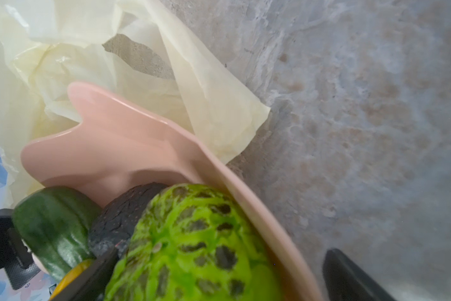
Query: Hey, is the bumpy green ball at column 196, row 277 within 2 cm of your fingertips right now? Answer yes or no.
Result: No.
